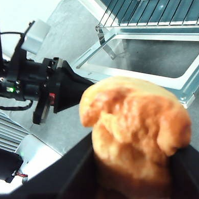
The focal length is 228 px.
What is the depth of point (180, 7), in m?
0.472
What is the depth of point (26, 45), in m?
0.328
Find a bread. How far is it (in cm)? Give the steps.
Location: (134, 128)
Edges: (110, 188), (149, 82)
Apparent size = √((149 - 110)² + (188 - 82)²) = 113 px
Physical size ≈ 4.5 cm
Depth = focal length × physical size / apparent size = 228 × 4.5 / 113 = 9.1 cm
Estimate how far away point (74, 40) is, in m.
0.692
